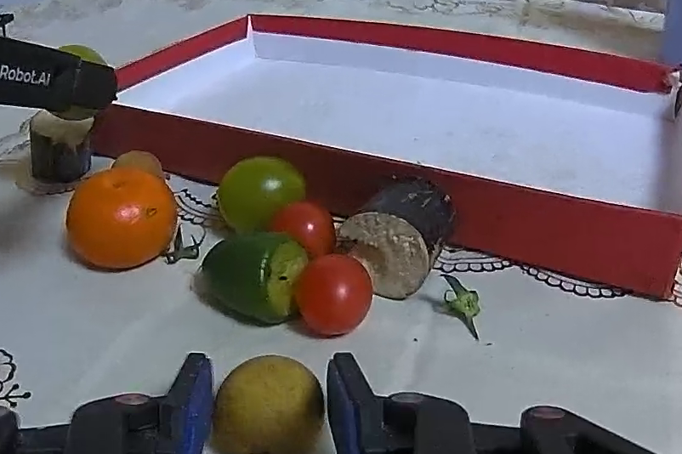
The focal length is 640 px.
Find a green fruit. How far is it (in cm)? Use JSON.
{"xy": [250, 275], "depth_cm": 20.9}
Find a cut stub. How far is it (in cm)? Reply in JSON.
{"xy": [396, 236], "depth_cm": 21.2}
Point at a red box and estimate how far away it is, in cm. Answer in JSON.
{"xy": [571, 160], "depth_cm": 29.9}
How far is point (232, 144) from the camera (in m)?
0.28
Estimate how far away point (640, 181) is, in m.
0.28
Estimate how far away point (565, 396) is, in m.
0.17
